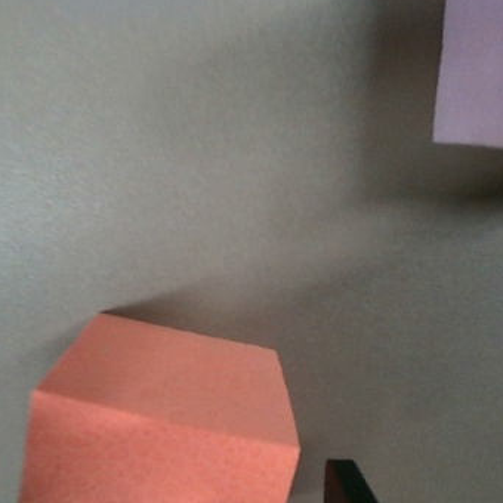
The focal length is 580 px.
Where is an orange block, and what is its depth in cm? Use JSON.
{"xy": [163, 447], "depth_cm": 12.4}
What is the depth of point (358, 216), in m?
0.171
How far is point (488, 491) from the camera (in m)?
0.190
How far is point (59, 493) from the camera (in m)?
0.128
